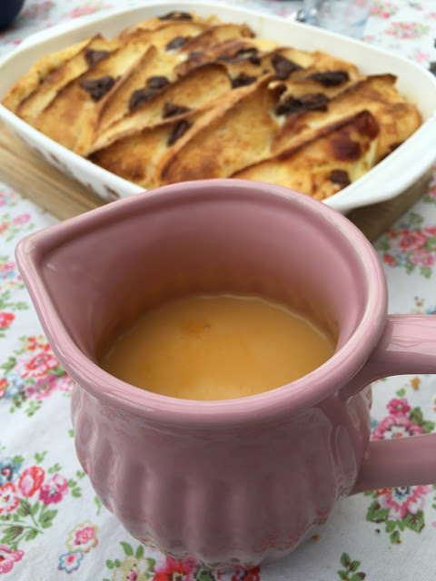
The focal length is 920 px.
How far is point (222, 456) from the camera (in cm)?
28.6
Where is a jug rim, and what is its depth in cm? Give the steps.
Pixel: (206, 408)
Opposite edges: (32, 299), (381, 334)
Size in pixels = sqrt((381 - 32)^2 + (334 - 299)^2) = 351 px
Physical size: about 10.5 cm
Distance from the camera = focal length * physical size / size in pixels = 920 * 10.5 / 351 = 27.5 cm
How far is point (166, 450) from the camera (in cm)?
28.7
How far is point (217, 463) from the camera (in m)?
0.288
